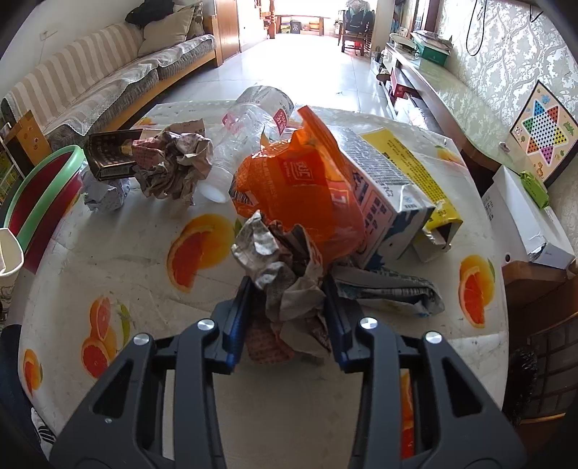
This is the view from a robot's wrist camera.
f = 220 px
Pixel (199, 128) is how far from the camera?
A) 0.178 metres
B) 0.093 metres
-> A) 0.178 metres
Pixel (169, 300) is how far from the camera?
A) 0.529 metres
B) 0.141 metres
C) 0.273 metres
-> B) 0.141 metres
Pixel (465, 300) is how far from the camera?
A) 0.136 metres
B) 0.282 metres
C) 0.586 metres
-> A) 0.136 metres
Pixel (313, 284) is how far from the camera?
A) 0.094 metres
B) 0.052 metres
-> A) 0.094 metres
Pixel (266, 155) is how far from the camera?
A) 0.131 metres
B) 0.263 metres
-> A) 0.131 metres
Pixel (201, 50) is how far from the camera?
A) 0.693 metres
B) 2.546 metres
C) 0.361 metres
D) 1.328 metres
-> D) 1.328 metres
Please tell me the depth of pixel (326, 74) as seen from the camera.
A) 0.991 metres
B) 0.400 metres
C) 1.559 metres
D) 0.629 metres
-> C) 1.559 metres
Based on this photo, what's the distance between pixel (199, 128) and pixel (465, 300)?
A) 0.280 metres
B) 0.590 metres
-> A) 0.280 metres
